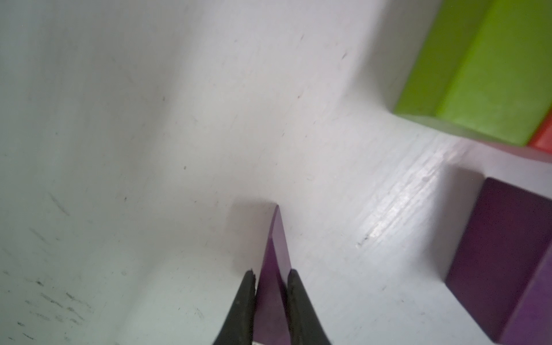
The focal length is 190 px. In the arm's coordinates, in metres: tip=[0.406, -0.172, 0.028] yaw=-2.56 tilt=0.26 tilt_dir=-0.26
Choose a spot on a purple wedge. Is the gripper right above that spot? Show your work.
Purple wedge: pixel (276, 263)
Where the gripper would land: (273, 279)
Error right in the image ≈ 0.003 m
Error up in the image ≈ 0.015 m
Image right, in the arm's axes = (cos(yaw), sin(yaw)) = (cos(-2.56), sin(-2.56)) = (-0.836, -0.549)
Image up, in the arm's axes = (-sin(yaw), cos(yaw)) = (0.549, -0.836)
Move = error right × image right + error up × image up = 0.003 × (-0.836, -0.549) + 0.015 × (0.549, -0.836) = (0.006, -0.014) m
New position = tip + move = (0.406, -0.172) + (0.006, -0.014) = (0.412, -0.186) m
Distance to move = √(0.006² + (-0.014)²) = 0.015 m
Lined up (within 0.02 m)? 0.015 < 0.02, so yes
